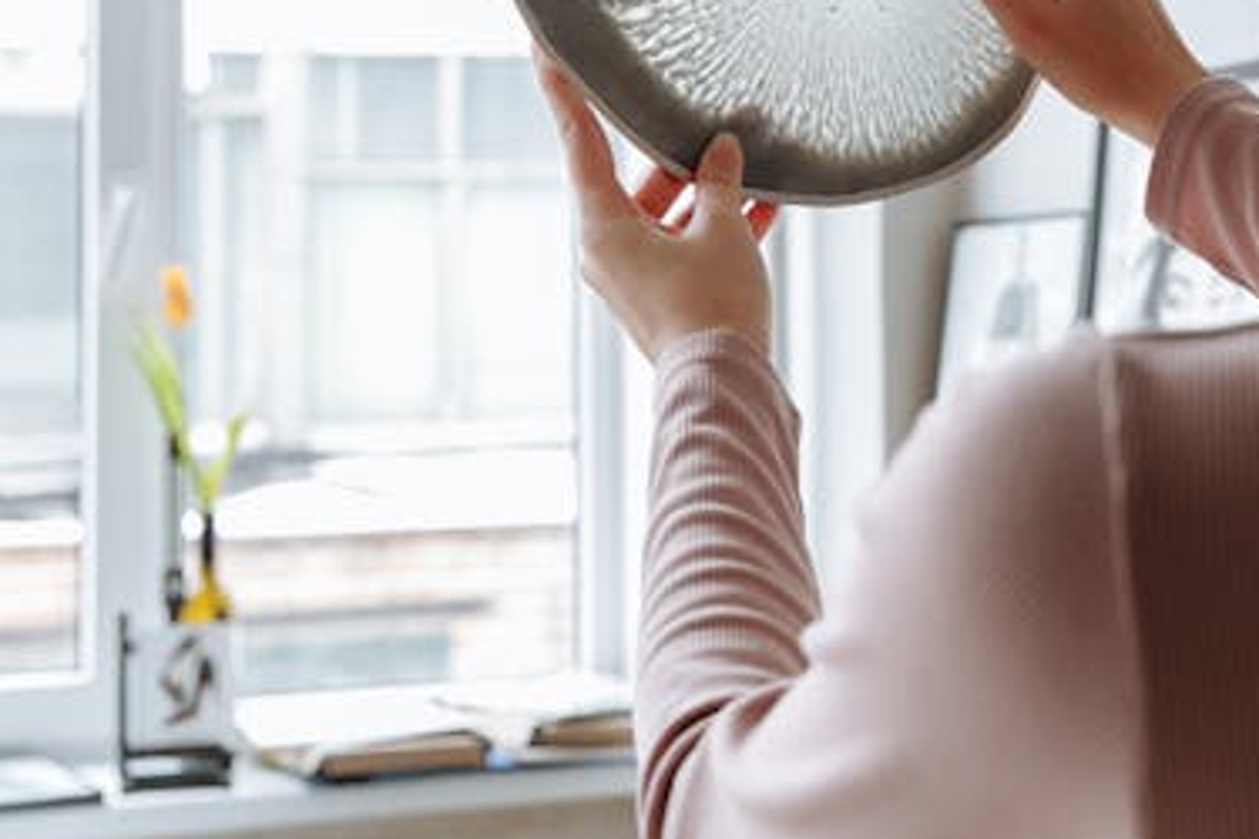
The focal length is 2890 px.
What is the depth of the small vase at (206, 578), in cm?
262.1
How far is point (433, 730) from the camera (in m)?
2.641
